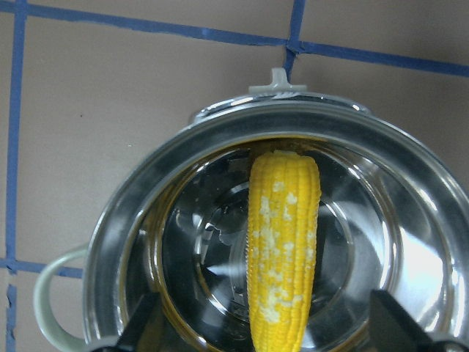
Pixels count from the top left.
Along the approach axis only, how far from the fingertips to the corn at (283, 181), in centimeters?
Answer:
approximately 6.8 cm
Which way, and how far, should the hand shift sideways to be centered on the corn, in centimeters?
Answer:
right by 1.8 cm
